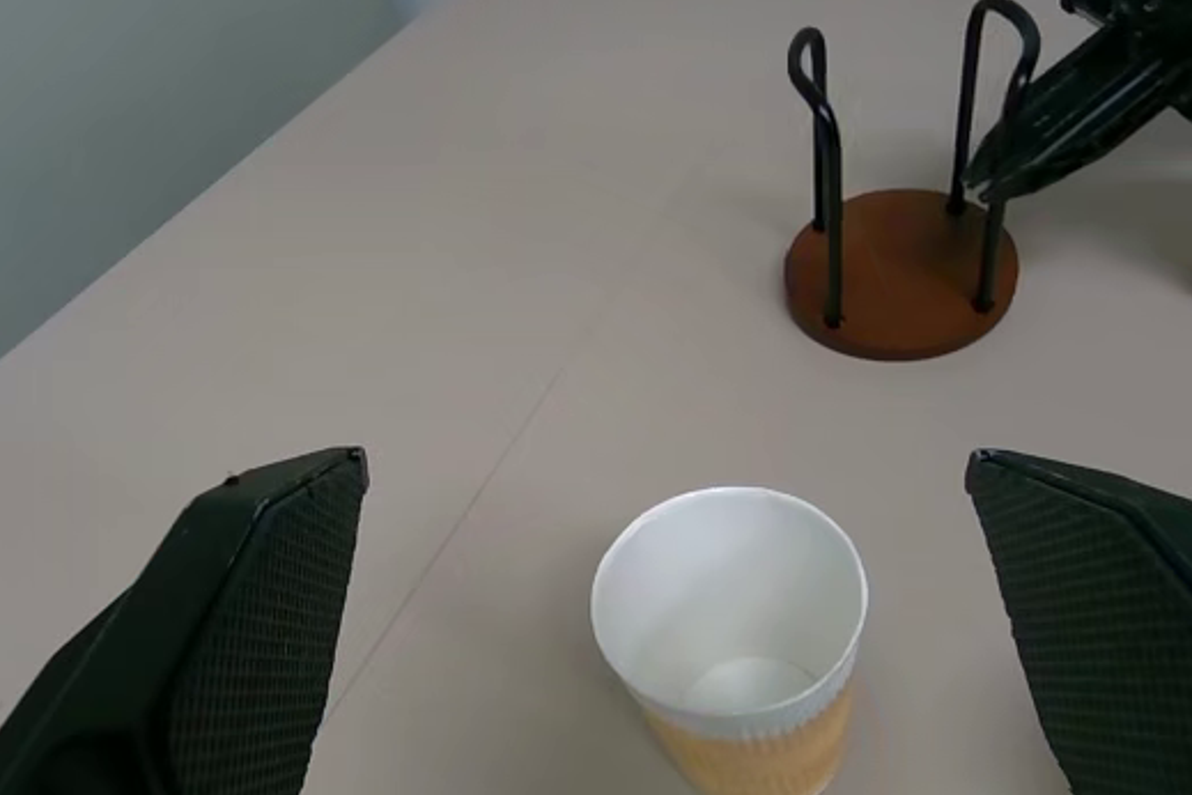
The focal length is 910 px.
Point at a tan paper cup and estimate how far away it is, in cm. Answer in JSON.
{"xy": [733, 589], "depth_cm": 27.2}
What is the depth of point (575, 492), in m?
0.381
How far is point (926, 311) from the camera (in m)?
0.393
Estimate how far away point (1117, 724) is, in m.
0.077
